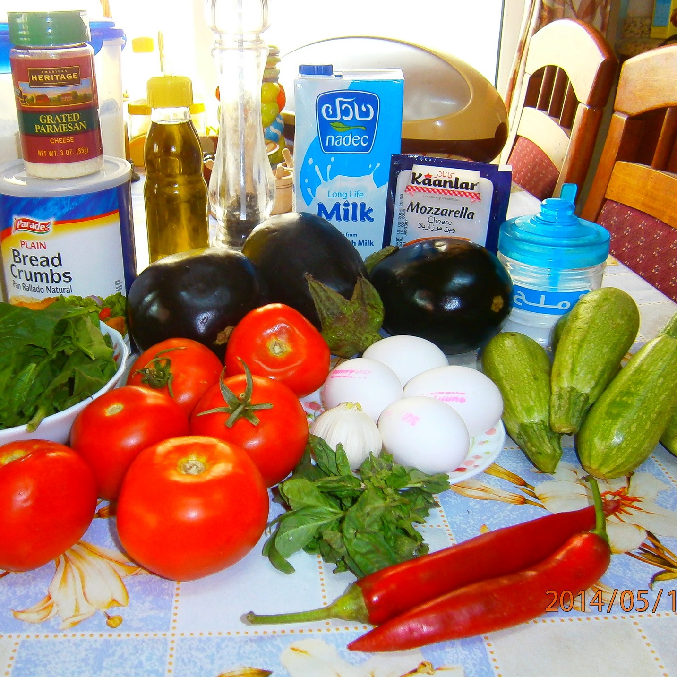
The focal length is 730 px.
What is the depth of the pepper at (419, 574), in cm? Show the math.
Endpoints: (250, 624), (593, 511)
Real size ≈ 17.1 cm
Apparent size = √((593 - 250)² + (624 - 511)²) = 361 px
Depth = focal length × real size / apparent size = 730 × 17.1 / 361 = 34.6 cm
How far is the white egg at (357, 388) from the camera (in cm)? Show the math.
Endpoints: (320, 390), (402, 390)
Real size ≈ 5.0 cm
Apparent size = 402 - 320 = 82 px
Depth = focal length × real size / apparent size = 730 × 5.0 / 82 = 44.5 cm
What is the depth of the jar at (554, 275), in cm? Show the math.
Endpoints: (548, 198), (547, 347)
Real size ≈ 11.7 cm
Apparent size = √((548 - 547)² + (347 - 198)²) = 149 px
Depth = focal length × real size / apparent size = 730 × 11.7 / 149 = 57.3 cm
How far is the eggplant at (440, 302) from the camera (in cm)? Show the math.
Endpoints: (370, 279), (511, 280)
Real size ≈ 11.2 cm
Apparent size = √((511 - 370)² + (280 - 279)²) = 141 px
Depth = focal length × real size / apparent size = 730 × 11.2 / 141 = 58.0 cm
